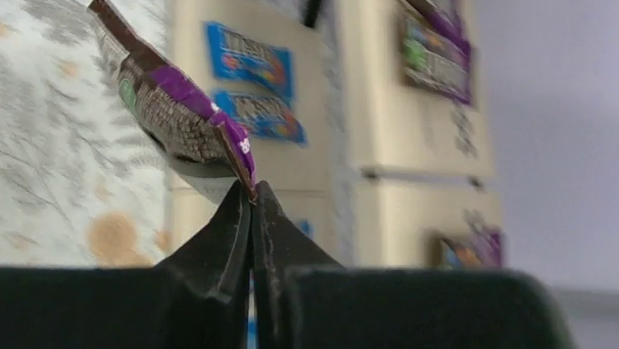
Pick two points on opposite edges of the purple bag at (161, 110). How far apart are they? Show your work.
Actual size ≈ 2.3 cm
Edge pixels: (144, 130), (191, 80)
Size in the image = √((191 - 144)² + (130 - 80)²) = 69 px
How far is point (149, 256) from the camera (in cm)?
41.5
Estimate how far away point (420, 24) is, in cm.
34.6
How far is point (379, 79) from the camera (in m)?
0.300
